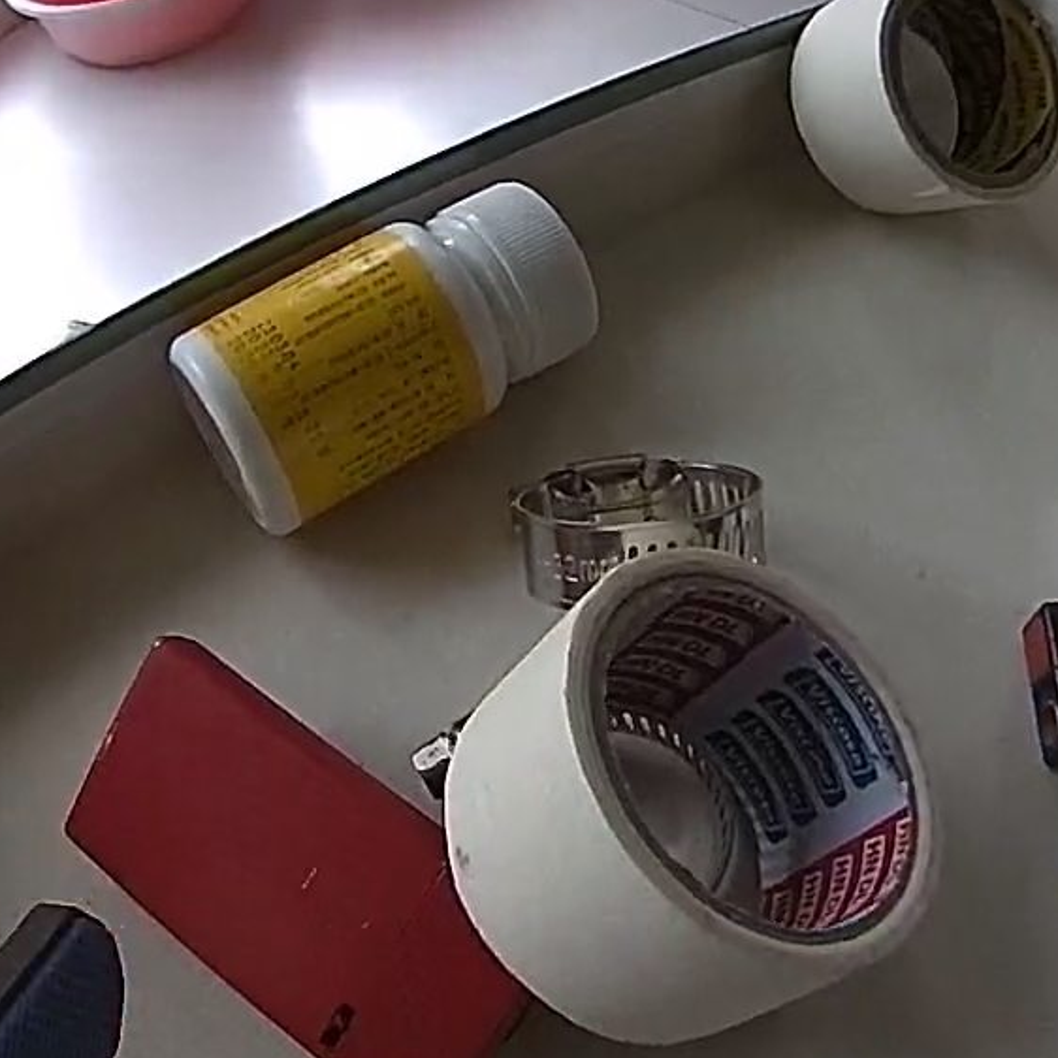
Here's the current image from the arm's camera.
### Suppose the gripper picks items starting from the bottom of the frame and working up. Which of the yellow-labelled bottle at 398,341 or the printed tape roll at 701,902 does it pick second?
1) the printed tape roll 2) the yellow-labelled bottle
2

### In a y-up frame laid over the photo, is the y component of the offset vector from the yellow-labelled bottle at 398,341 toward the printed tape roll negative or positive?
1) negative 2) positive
1

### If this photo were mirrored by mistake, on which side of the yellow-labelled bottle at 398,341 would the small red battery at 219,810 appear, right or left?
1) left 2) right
2

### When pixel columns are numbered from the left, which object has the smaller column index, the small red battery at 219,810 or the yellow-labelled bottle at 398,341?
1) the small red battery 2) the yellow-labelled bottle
1

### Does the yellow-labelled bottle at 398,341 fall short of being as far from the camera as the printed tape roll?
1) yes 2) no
2

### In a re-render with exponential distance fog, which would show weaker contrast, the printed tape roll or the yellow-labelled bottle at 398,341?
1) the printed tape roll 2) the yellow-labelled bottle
2

